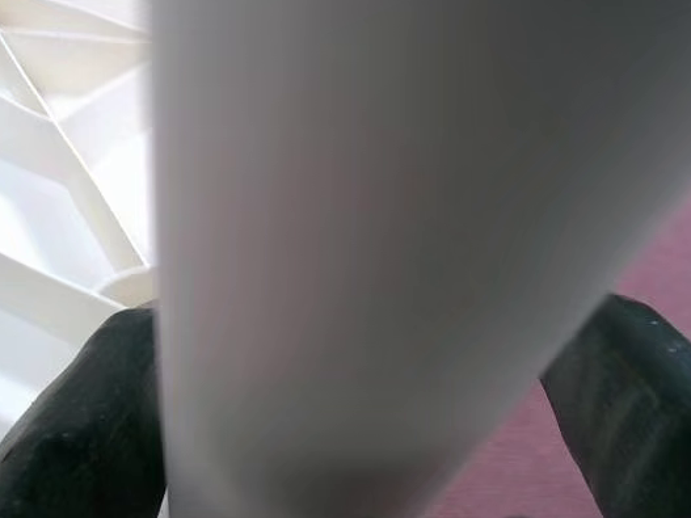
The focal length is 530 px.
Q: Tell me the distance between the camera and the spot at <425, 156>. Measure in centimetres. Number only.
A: 5.1
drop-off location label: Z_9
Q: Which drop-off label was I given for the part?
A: The drop-off label is Z_9.
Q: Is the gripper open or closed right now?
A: Open, fingers apart
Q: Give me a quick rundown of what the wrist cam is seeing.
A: A blurry, smooth grey object fills the middle of the view, very close to the camera, with a dark gripper finger on either side. On the left there's a white ribbed structure that looks like molded plastic. A pinkish-red surface shows at the lower right.
